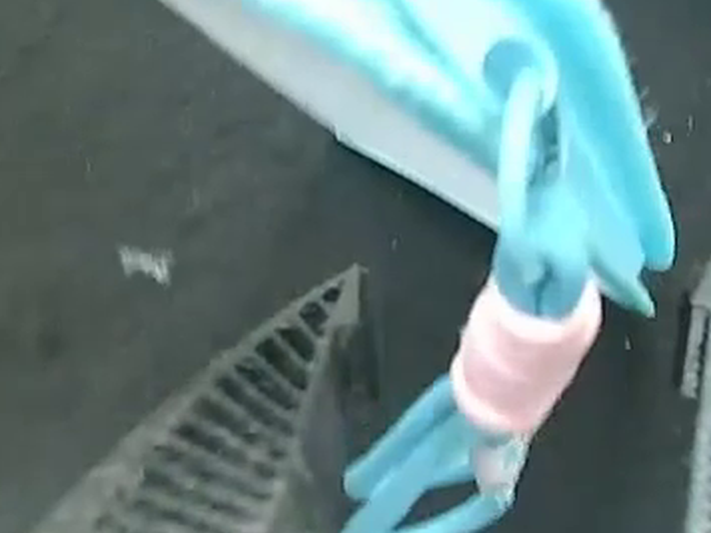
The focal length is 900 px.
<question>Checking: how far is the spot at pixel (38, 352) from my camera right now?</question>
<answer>Its depth is about 26.9 cm.</answer>
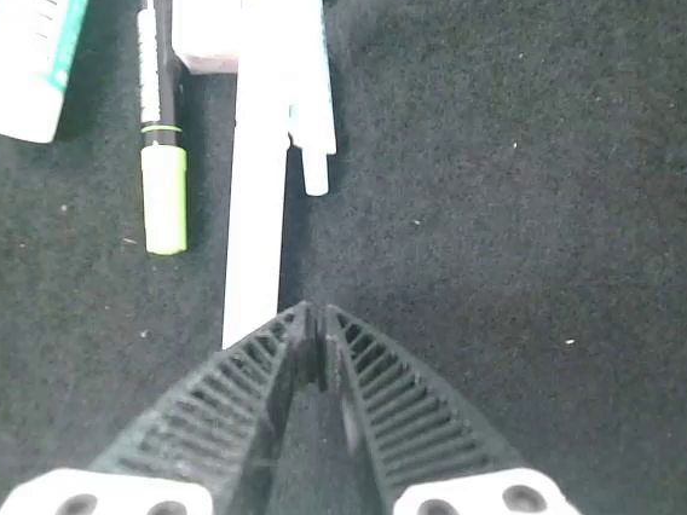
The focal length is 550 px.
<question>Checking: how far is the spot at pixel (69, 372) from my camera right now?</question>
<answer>Its depth is about 14.4 cm.</answer>
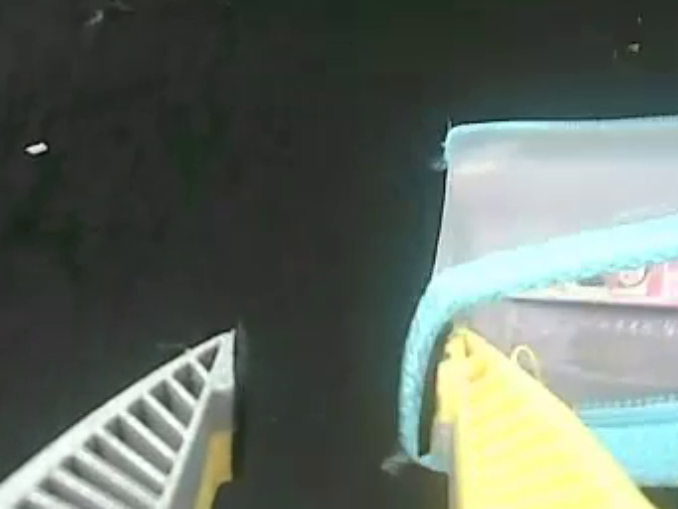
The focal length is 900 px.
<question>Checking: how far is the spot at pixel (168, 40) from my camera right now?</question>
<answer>Its depth is about 36.9 cm.</answer>
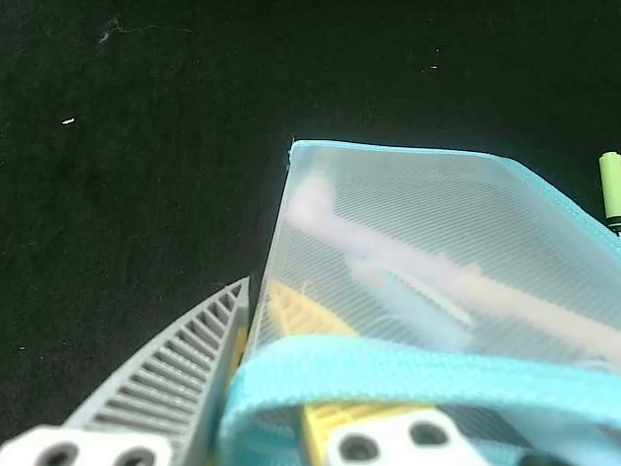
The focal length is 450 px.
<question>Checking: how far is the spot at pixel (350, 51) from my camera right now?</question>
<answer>Its depth is about 25.8 cm.</answer>
